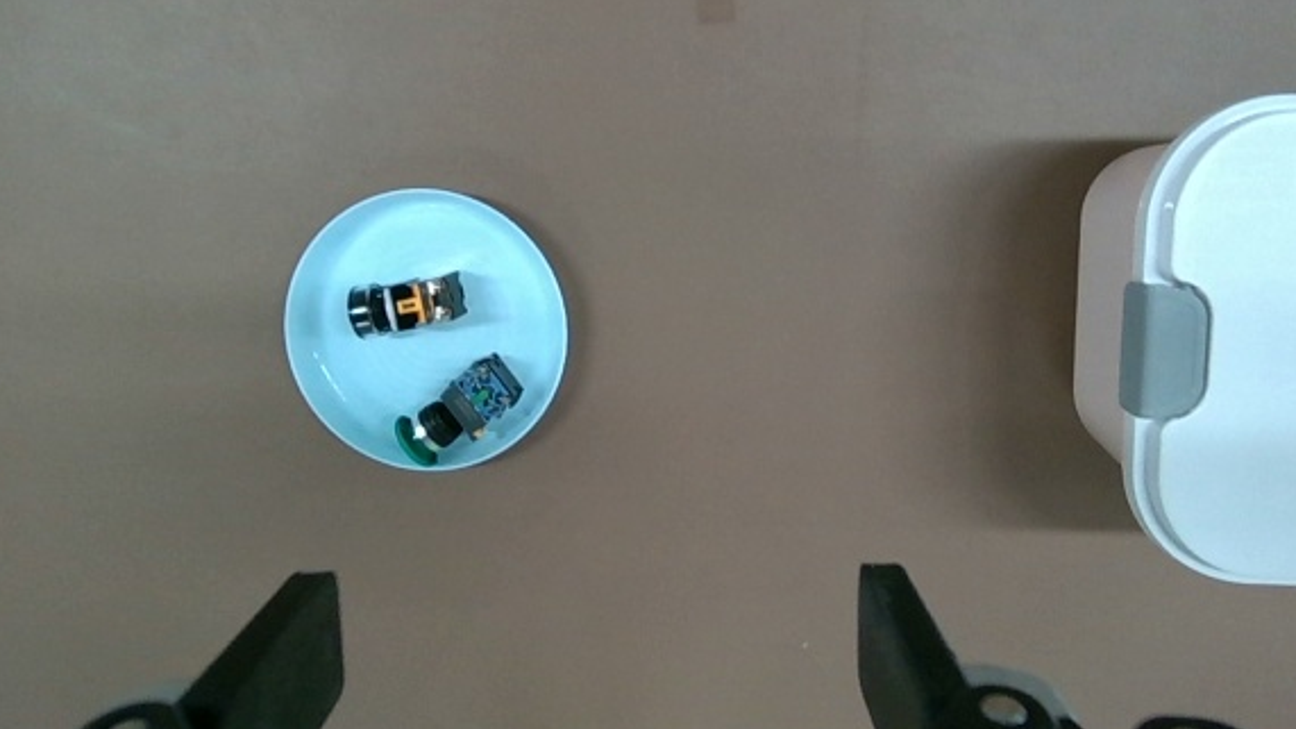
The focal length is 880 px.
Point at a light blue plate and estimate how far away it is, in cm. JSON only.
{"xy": [418, 230], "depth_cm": 57.4}
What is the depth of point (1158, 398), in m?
0.41
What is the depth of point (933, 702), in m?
0.11
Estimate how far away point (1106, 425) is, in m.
0.48
